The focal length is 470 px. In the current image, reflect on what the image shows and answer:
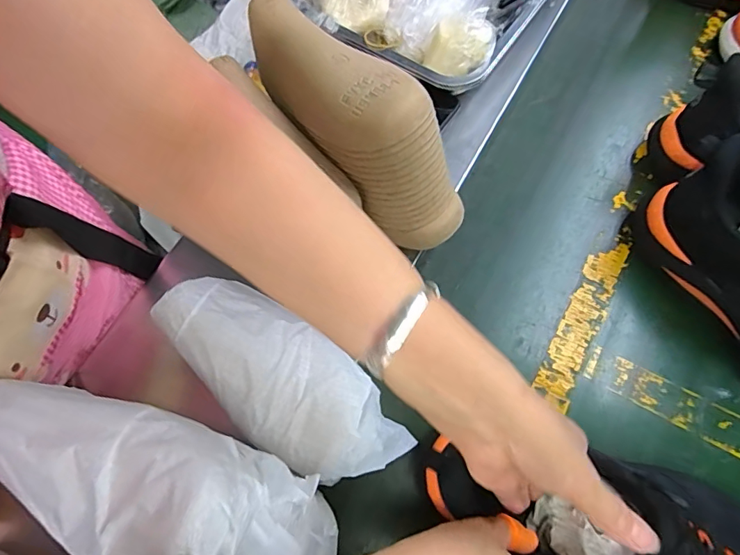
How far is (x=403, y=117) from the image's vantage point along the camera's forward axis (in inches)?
13.41

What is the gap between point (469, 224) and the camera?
1.668 ft

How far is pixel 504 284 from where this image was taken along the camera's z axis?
486 mm

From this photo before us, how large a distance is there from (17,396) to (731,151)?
57.5 centimetres

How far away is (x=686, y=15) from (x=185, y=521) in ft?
2.602

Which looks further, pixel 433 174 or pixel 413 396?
pixel 433 174

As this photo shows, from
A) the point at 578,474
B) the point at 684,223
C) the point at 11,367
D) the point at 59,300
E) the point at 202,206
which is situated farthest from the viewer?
the point at 684,223

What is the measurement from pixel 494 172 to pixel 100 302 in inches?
17.26

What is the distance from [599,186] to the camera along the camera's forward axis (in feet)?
1.726

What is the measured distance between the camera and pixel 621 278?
48.6 cm

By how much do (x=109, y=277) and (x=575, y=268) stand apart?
47.7 centimetres

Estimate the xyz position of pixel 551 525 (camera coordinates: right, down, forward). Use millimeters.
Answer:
(139, 190, 357)

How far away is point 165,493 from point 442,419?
6.62 inches

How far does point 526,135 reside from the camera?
0.554 metres

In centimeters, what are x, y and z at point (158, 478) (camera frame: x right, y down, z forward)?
(-12.7, 12.0, 27.8)

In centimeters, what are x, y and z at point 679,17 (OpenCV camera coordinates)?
(41.0, -34.5, 61.8)

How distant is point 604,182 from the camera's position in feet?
1.732

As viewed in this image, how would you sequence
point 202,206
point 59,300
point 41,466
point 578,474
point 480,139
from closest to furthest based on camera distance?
point 202,206
point 578,474
point 41,466
point 59,300
point 480,139

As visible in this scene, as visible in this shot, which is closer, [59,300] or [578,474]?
[578,474]

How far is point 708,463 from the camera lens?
41.7 centimetres

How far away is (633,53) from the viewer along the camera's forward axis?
2.022 ft

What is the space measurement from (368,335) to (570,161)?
1.349 feet

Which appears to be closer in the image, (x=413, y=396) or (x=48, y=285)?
(x=413, y=396)
